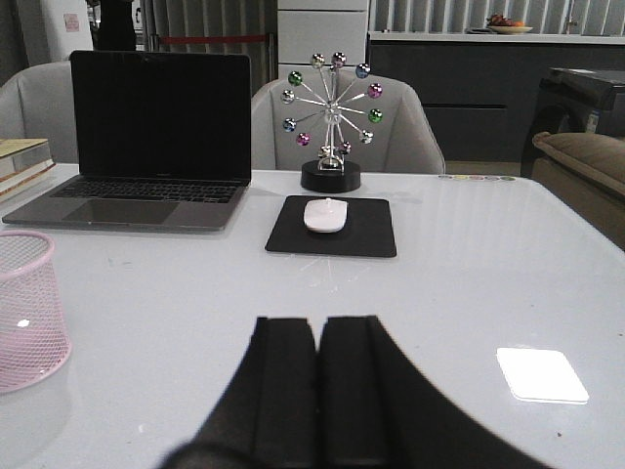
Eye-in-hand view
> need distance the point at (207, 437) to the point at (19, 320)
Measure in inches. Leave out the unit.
13.5
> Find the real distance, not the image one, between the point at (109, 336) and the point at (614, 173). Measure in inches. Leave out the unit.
49.7
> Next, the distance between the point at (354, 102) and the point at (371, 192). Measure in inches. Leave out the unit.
11.2
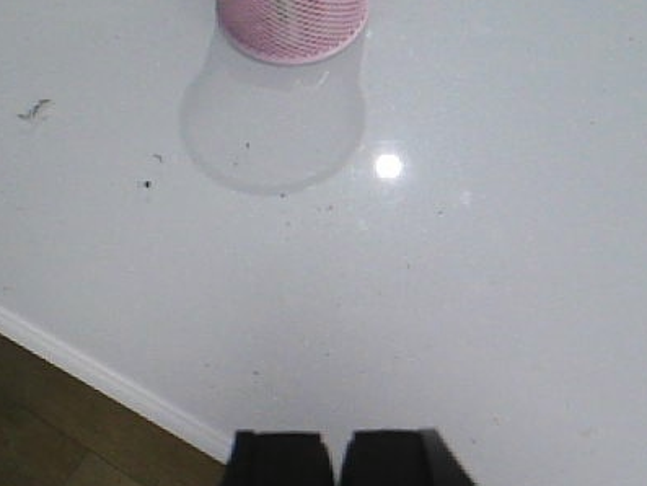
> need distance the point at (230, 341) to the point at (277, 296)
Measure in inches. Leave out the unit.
1.2
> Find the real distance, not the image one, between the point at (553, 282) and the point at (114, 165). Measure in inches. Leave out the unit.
8.4
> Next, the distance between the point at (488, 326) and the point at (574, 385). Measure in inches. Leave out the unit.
1.7
